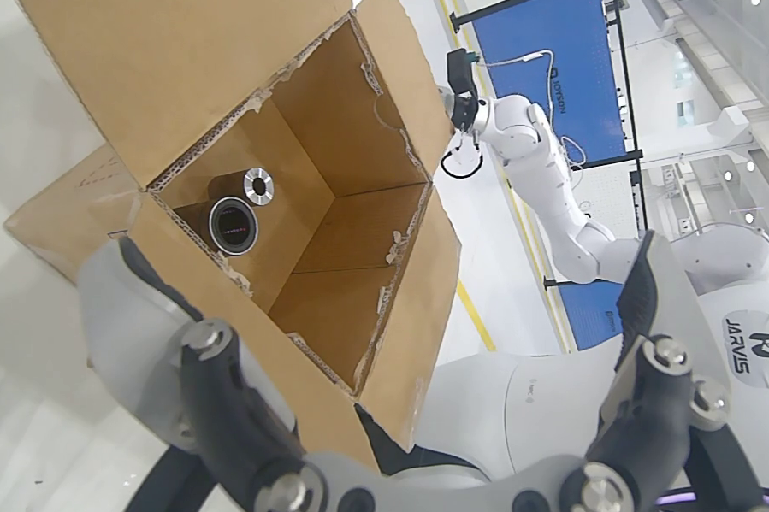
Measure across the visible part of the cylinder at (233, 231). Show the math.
Real size ≈ 5.3 cm
Opposite edges: (205, 201), (250, 249)
Size in the image = √((250 − 205)² + (249 − 201)²) = 66 px
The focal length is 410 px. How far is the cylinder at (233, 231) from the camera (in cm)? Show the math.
Depth = focal length × real size / size in the image = 410 × 5.3 / 66 = 32.9 cm
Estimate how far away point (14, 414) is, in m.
0.248
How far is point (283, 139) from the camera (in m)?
0.512
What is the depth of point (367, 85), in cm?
46.2
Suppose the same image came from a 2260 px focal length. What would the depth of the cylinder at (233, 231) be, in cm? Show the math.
Depth = focal length × real size / size in the image = 2260 × 5.3 / 66 = 181.5 cm
